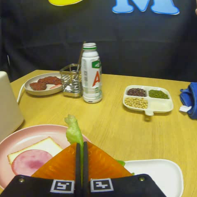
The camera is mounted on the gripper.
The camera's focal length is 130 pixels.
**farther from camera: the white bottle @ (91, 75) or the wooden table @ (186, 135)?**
The white bottle is further.

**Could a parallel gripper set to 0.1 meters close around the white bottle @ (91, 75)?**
Yes.

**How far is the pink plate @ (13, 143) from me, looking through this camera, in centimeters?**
Roughly 24.7 centimeters.

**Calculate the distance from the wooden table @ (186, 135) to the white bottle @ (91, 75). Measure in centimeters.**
Roughly 32.8 centimeters.

